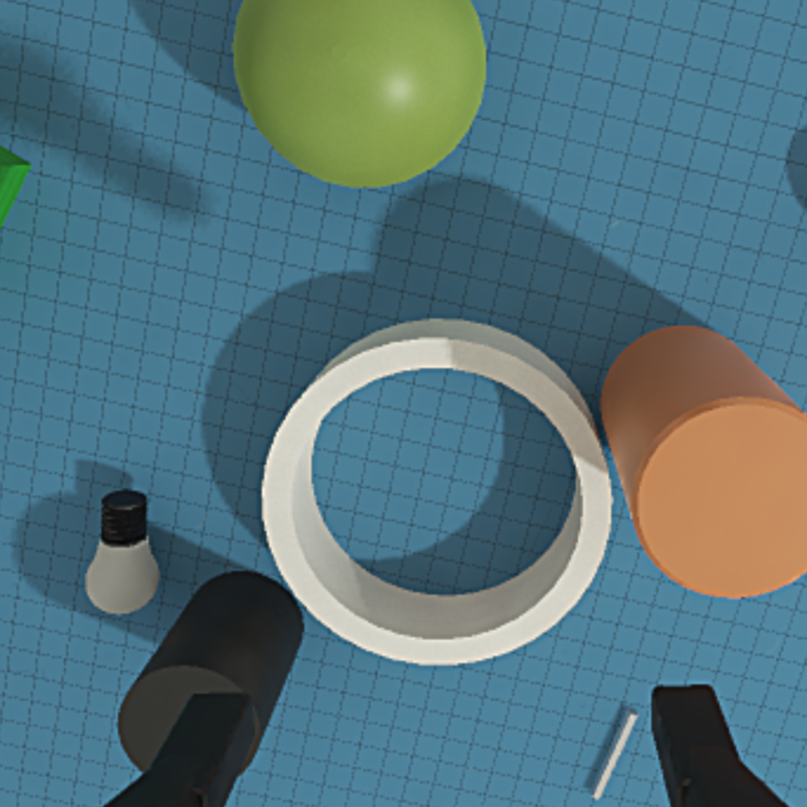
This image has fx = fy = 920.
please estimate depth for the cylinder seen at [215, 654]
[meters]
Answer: 0.230 m
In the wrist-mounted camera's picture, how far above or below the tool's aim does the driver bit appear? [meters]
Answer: 0.094 m down
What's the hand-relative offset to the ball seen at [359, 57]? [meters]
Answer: 0.021 m to the left; 0.104 m up; 0.062 m forward
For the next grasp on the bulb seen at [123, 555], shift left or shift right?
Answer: Left
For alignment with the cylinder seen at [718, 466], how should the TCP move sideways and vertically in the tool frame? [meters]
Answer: 0.052 m to the right; 0.023 m up
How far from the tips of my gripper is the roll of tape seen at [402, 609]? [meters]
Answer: 0.120 m
